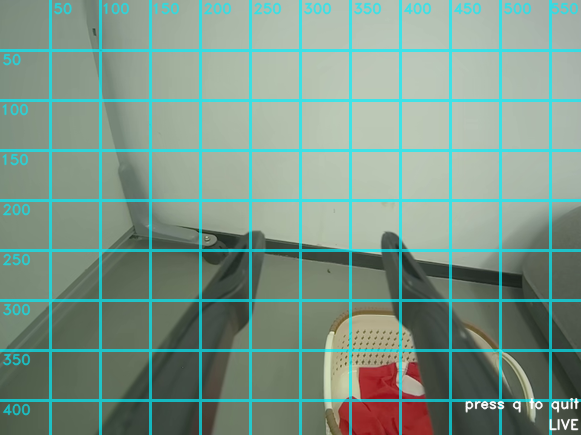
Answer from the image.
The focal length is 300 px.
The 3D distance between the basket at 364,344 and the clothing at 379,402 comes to 102mm.
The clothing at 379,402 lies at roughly 495mm from the camera.
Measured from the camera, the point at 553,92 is 513mm away.
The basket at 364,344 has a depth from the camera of 539mm.
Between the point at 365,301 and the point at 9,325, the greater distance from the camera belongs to the point at 365,301.
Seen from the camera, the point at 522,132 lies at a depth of 562mm.
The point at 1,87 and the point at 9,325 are 365mm apart.
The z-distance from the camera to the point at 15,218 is 485mm.
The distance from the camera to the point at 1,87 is 438mm.
